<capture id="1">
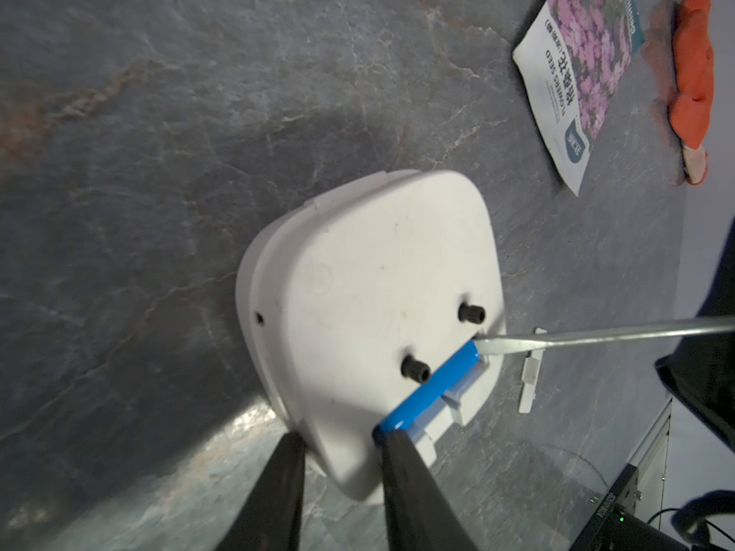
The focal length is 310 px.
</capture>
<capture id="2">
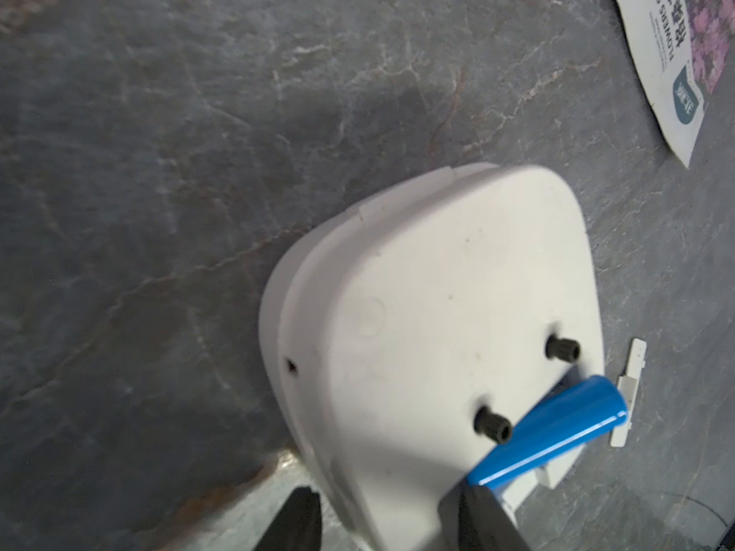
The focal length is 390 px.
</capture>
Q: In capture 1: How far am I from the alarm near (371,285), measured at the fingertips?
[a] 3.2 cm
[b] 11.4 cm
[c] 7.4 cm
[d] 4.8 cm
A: d
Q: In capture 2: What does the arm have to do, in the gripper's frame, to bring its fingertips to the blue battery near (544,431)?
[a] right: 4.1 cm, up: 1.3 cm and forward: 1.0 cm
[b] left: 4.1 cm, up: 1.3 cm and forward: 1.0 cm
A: a
